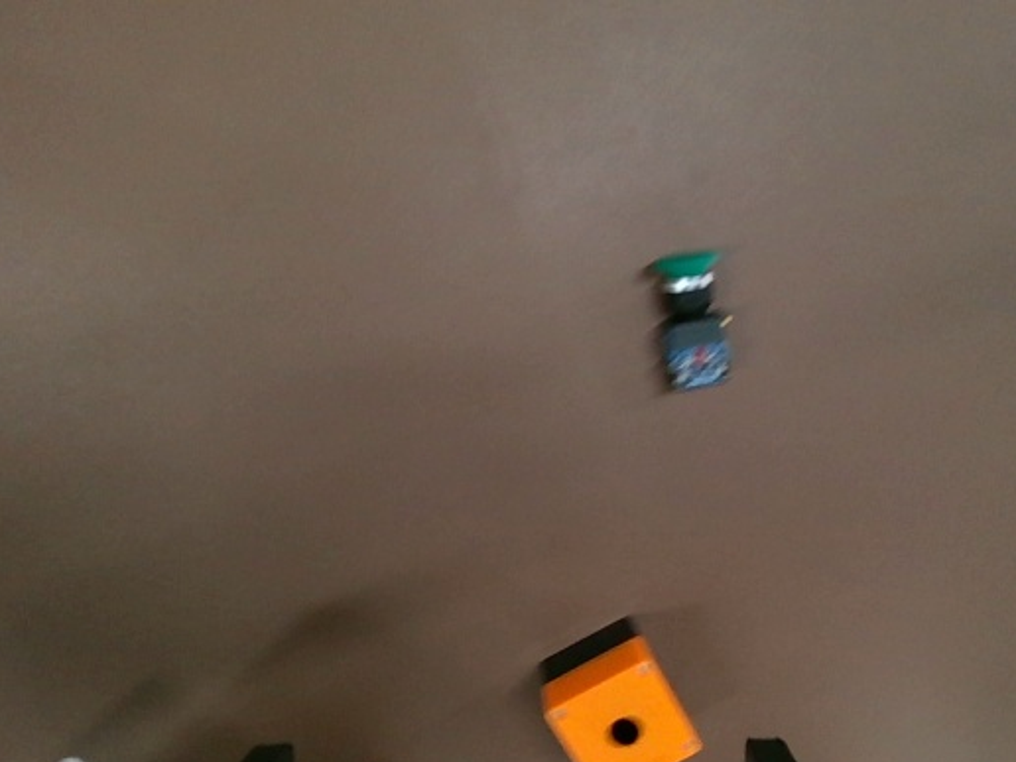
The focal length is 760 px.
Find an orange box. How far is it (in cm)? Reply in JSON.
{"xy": [617, 717], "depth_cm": 47.7}
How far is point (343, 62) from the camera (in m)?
0.417
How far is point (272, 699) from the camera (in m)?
0.514
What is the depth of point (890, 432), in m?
0.511
